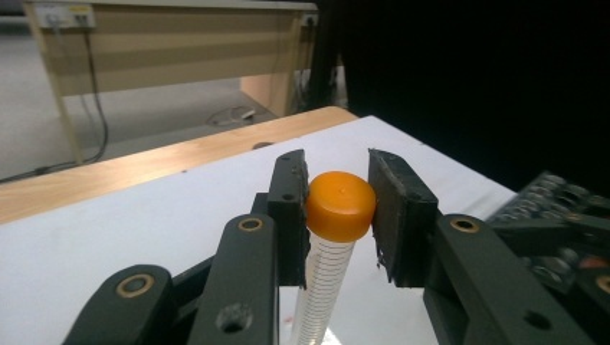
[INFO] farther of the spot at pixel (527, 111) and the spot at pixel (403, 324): The spot at pixel (527, 111).
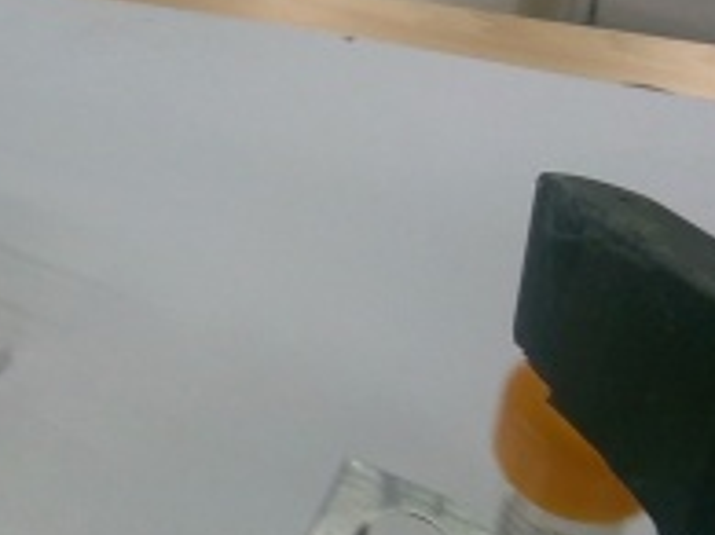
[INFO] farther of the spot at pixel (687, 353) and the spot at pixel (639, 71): The spot at pixel (639, 71).
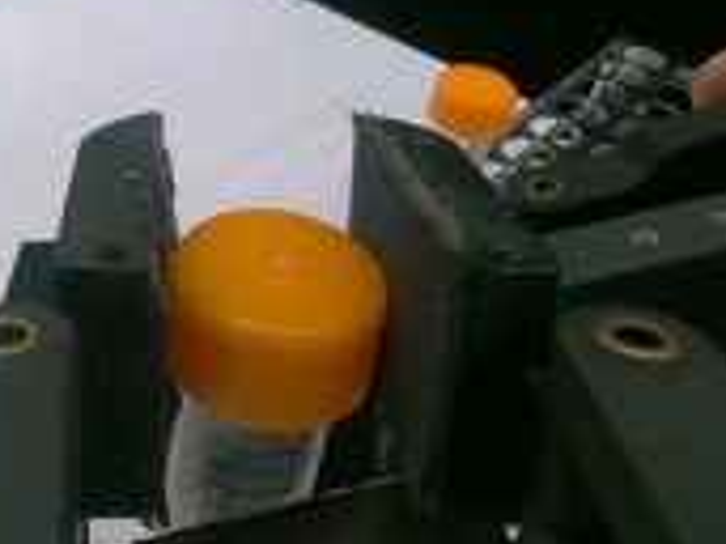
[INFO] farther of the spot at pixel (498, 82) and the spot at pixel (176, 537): The spot at pixel (498, 82).
